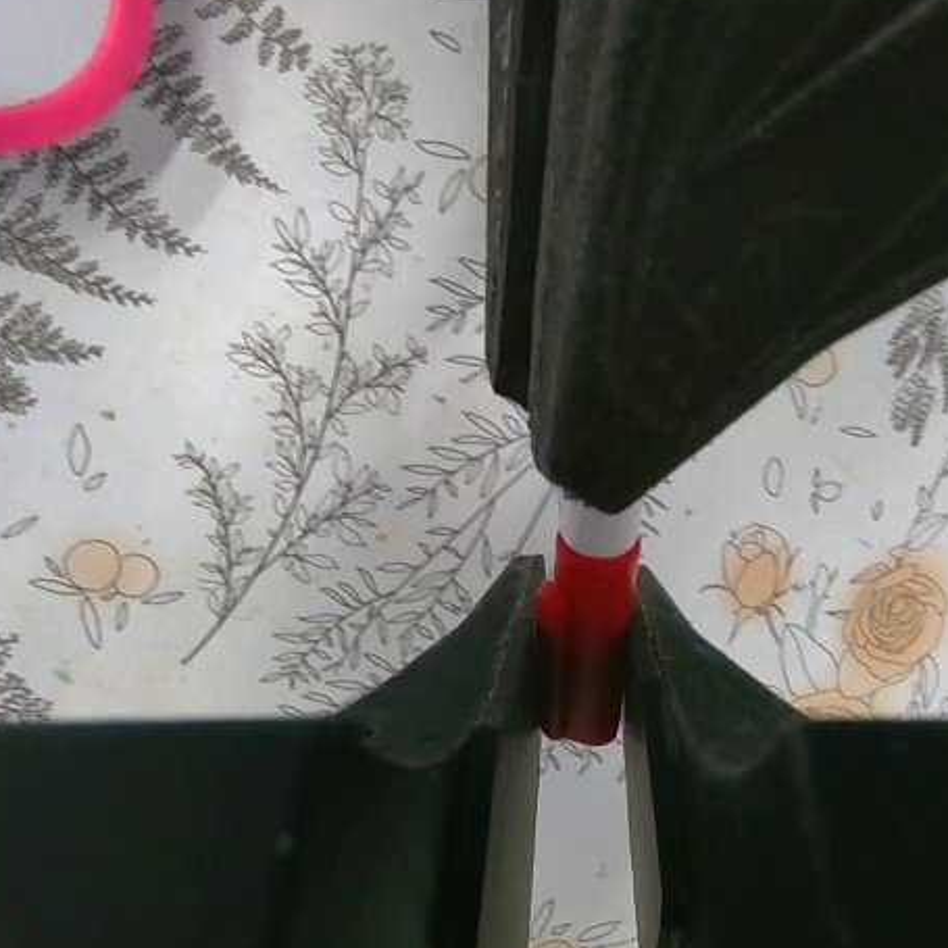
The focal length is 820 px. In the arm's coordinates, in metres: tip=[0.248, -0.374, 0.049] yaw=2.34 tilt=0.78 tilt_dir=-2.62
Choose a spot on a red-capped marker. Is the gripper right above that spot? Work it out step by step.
Red-capped marker: pixel (588, 601)
Spot straight below the gripper: (559, 549)
Error right in the image ≈ -0.009 m (as if seen from straight overhead; perspective puts the point's pixel right of the landing spot)
Error up in the image ≈ 0.008 m (as if seen from straight overhead; perspective puts the point's pixel below the landing spot)
Image right, in the arm's axes = (cos(yaw), sin(yaw)) = (cos(2.34), sin(2.34)) = (-0.696, 0.718)
Image up, in the arm's axes = (-sin(yaw), cos(yaw)) = (-0.718, -0.696)
Move = error right × image right + error up × image up = -0.009 × (-0.696, 0.718) + 0.008 × (-0.718, -0.696) = (0.001, -0.012) m
Target = tip + move = (0.248, -0.374) + (0.001, -0.012) = (0.249, -0.386) m
Distance to move = √(0.001² + (-0.012)²) = 0.012 m
Lined up (within 0.02 m)? 0.012 < 0.02, so yes
